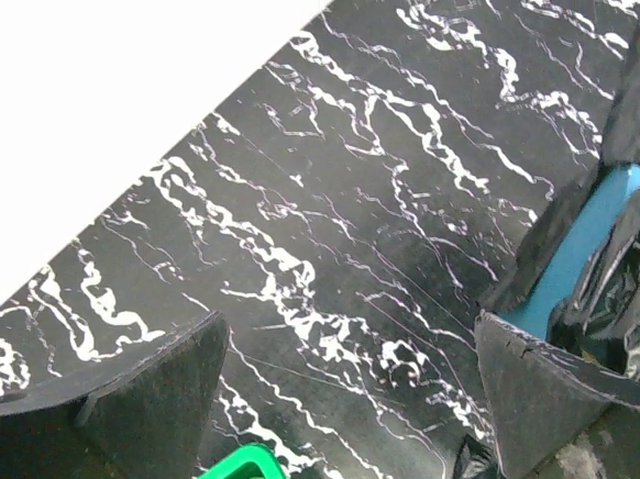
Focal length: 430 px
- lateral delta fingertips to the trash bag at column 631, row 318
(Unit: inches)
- Just about 3.1 in to the right.
